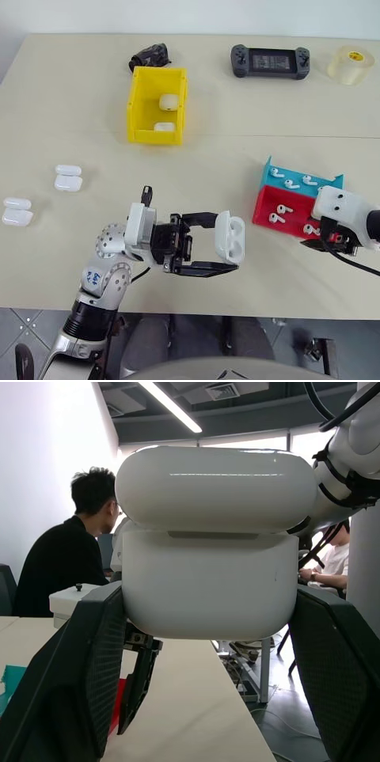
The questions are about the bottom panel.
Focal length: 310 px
With pixel (101, 710) as zero, what's the depth of pixel (289, 603)? Answer: Approximately 0.021 m
distance from camera to pixel (359, 655)? Answer: Approximately 0.062 m
In this picture, how far from the camera is pixel (201, 460)? Answer: Approximately 0.074 m
What distance separates the white case at (213, 542) from the camera? Answer: Approximately 0.087 m
